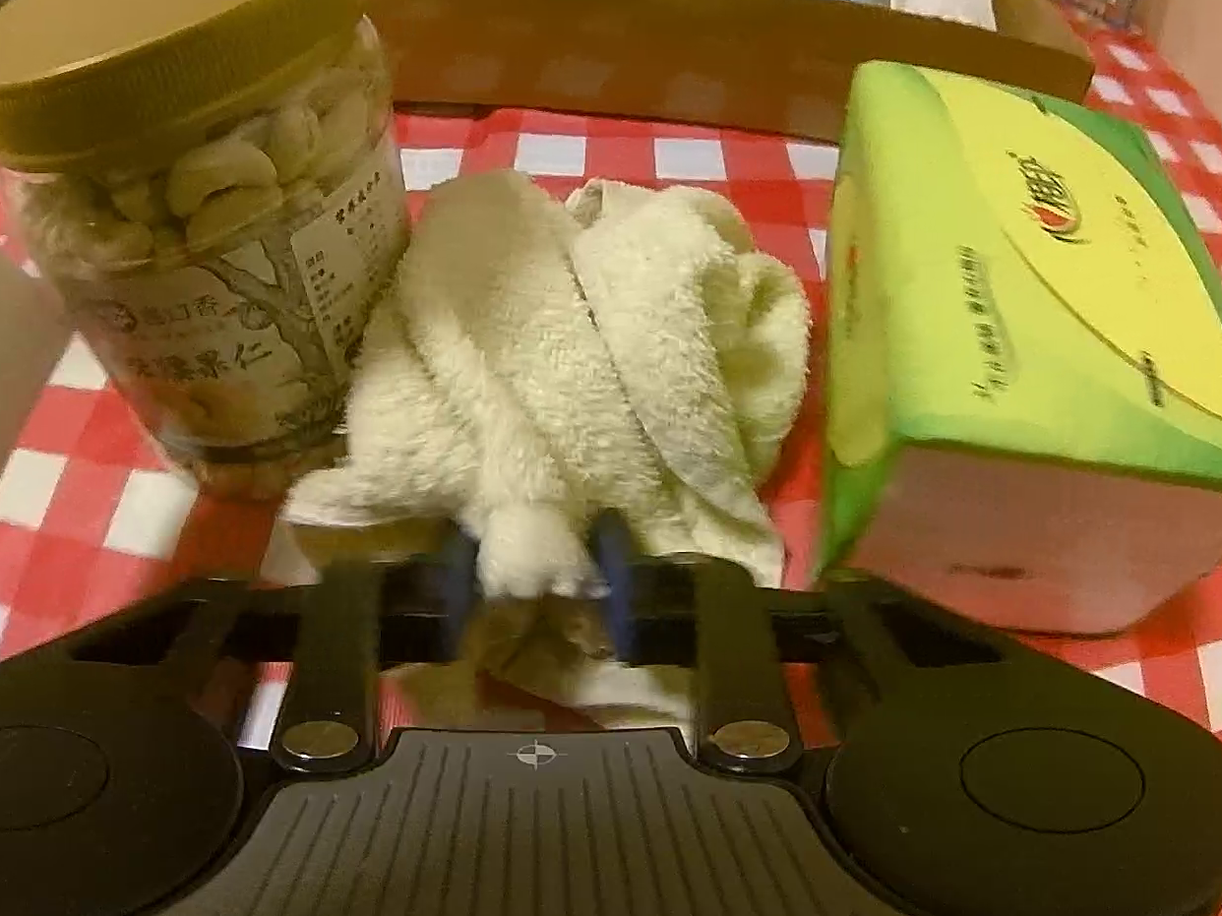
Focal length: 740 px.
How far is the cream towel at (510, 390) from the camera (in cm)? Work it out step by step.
Real size ≈ 8.8 cm
Edge pixels: (369, 325), (764, 507)
Apparent size = √((764 − 369)² + (507 − 325)²) = 435 px
Distance = focal length × real size / apparent size = 740 × 8.8 / 435 = 15.0 cm
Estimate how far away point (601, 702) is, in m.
0.121
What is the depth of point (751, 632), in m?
0.075
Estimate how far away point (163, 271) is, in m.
0.122
